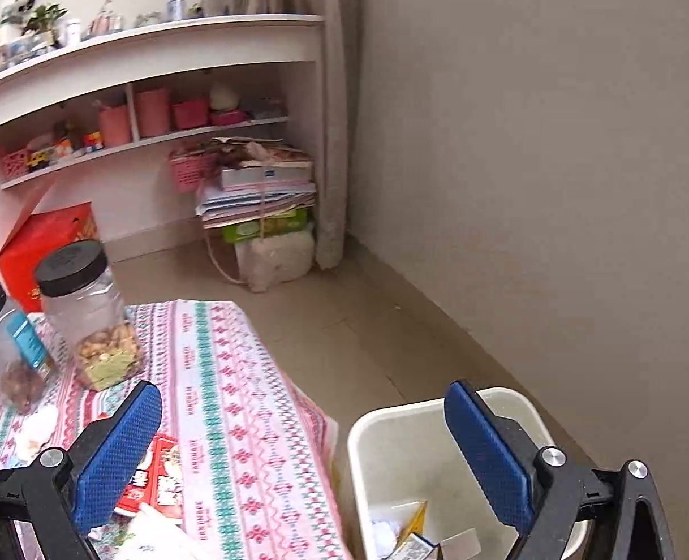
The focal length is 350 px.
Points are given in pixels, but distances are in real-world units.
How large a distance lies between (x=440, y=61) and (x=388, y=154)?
293mm

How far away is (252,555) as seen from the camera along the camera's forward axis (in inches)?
8.48

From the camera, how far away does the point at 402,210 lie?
85.2cm

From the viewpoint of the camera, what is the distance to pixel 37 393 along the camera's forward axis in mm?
304

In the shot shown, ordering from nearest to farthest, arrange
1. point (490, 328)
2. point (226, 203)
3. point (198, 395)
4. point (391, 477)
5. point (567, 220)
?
point (198, 395), point (391, 477), point (567, 220), point (490, 328), point (226, 203)

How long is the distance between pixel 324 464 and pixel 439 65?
2.368ft

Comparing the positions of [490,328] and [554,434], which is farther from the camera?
[490,328]

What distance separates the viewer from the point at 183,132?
0.90 meters

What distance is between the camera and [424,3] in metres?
0.56

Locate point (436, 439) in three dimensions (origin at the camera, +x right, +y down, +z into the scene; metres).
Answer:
(0.116, 0.191, 0.383)

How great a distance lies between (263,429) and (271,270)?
66.0 cm

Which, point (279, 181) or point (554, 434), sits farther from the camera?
point (279, 181)

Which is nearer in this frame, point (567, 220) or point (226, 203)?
point (567, 220)

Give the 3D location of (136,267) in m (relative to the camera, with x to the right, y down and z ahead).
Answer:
(-0.740, -0.049, 1.086)

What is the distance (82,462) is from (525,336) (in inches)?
26.26

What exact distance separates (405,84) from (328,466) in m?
0.77

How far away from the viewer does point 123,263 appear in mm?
1113

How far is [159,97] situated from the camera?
82.5cm

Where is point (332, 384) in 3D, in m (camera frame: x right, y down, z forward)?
(-0.022, 0.221, 0.713)

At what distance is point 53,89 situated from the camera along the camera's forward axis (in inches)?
18.43

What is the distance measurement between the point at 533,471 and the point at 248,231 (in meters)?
0.91

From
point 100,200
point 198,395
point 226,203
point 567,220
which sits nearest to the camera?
point 198,395

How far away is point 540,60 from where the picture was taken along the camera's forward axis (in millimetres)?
409
